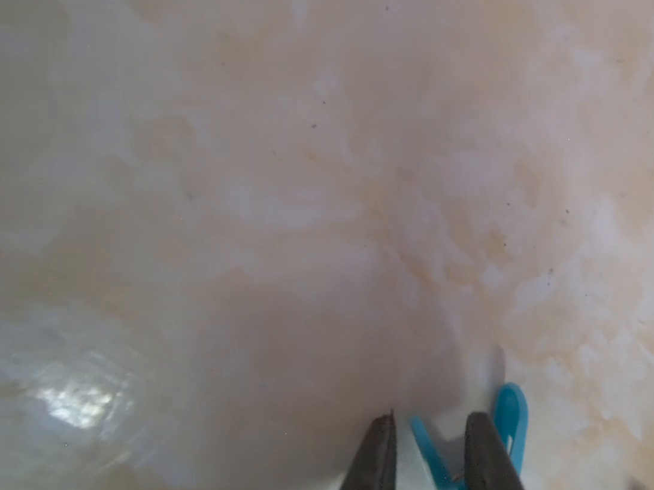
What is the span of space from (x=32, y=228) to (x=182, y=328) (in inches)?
1.17

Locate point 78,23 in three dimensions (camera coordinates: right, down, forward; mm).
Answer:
(-42, -37, 81)

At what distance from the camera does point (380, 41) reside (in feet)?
0.283

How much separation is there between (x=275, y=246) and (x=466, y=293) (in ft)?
0.150

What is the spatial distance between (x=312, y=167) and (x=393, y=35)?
0.033 meters

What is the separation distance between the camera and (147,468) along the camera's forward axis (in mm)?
92

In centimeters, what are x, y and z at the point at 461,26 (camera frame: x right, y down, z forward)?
(3.2, -4.8, 8.7)

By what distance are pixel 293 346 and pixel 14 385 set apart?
0.047m

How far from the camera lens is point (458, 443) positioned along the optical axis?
3.90 inches

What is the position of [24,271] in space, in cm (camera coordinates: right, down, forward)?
(-5.1, 0.4, 8.6)

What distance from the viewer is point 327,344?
0.093m

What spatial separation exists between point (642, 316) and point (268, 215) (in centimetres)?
10.8

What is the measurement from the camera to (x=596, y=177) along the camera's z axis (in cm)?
9.5

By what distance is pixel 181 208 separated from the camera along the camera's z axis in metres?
0.087

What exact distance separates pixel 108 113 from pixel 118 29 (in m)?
0.014

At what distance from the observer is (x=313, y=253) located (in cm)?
9.0

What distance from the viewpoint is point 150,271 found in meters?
0.088

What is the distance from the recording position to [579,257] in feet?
0.320
